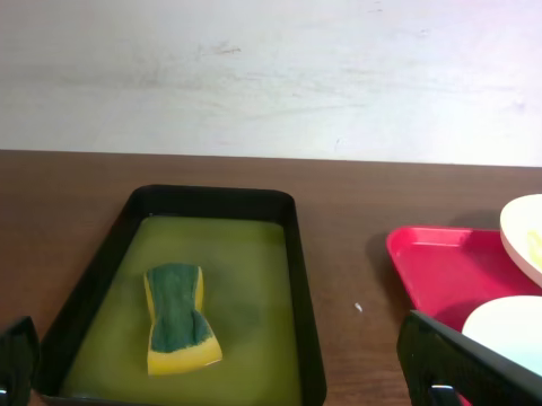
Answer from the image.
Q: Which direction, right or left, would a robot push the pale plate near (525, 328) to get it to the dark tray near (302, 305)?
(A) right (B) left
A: (B)
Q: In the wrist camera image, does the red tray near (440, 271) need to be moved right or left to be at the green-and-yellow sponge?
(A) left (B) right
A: (A)
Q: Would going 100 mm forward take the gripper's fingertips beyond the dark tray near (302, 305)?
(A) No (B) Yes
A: (A)
